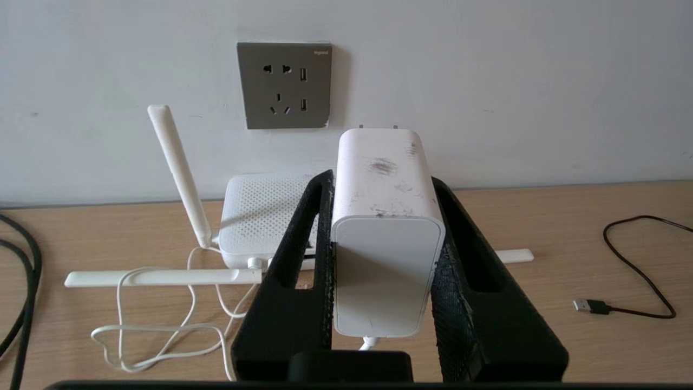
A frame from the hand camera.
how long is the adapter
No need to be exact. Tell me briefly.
0.07 meters or so.
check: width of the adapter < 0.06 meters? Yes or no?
Yes
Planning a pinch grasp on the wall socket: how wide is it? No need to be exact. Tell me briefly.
Around 0.08 meters across.
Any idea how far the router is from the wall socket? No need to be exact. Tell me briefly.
It comes to 0.14 meters.
